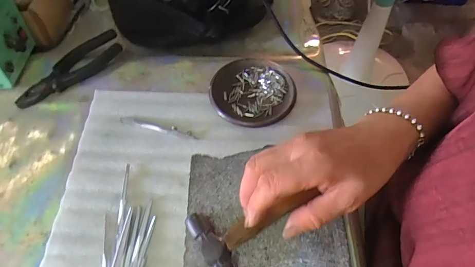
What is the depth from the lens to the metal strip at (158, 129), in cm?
42.1
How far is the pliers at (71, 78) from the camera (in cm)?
47.1
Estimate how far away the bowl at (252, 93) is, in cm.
44.1
